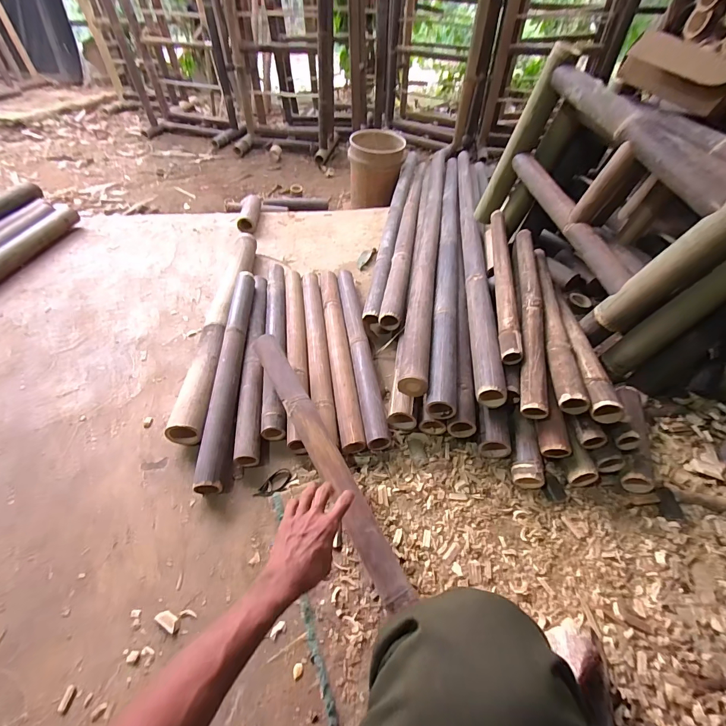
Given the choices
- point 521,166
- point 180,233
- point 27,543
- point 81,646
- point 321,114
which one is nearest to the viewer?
point 81,646

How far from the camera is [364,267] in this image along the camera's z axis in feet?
4.21

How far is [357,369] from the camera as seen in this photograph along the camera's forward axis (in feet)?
2.95

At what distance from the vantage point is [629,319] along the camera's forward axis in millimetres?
819

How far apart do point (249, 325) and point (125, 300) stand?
489 mm

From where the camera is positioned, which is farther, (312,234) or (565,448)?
(312,234)

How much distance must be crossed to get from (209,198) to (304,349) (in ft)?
5.58

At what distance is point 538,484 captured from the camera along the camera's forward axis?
2.294 ft

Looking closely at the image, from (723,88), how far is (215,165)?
2.50 metres

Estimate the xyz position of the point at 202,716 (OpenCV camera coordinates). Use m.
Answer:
(-0.149, 0.328, 0.331)

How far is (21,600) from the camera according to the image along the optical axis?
59.9 centimetres

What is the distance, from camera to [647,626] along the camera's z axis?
0.58 meters

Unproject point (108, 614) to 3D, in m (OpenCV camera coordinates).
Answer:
(-0.420, 0.414, 0.588)

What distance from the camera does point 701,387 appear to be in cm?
87.9

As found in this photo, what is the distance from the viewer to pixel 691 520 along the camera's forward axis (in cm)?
68.7

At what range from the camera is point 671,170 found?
27.82 inches

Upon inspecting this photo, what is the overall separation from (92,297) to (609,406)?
144.7 cm

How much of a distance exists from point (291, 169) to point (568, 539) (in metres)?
2.57

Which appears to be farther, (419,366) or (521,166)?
(521,166)

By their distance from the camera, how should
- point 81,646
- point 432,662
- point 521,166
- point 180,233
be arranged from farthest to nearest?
point 180,233
point 521,166
point 81,646
point 432,662

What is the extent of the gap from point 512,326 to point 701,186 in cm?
40.9

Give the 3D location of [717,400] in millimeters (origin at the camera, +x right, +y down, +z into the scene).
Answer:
(859, 91, 864)

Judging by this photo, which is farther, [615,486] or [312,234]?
[312,234]
